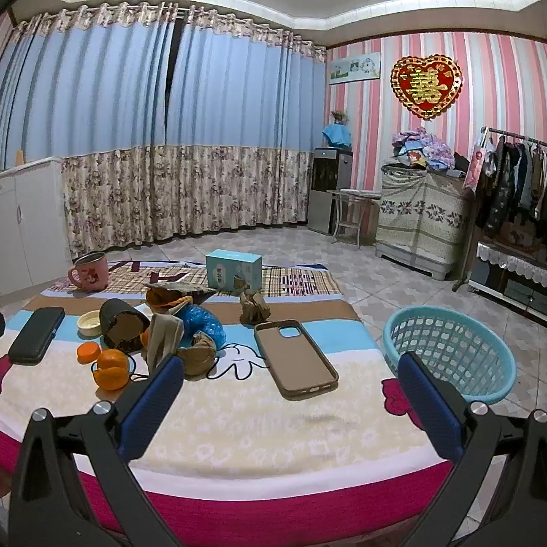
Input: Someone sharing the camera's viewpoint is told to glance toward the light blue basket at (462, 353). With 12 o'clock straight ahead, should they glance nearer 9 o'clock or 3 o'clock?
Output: 3 o'clock
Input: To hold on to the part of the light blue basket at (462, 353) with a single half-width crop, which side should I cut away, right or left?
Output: Left
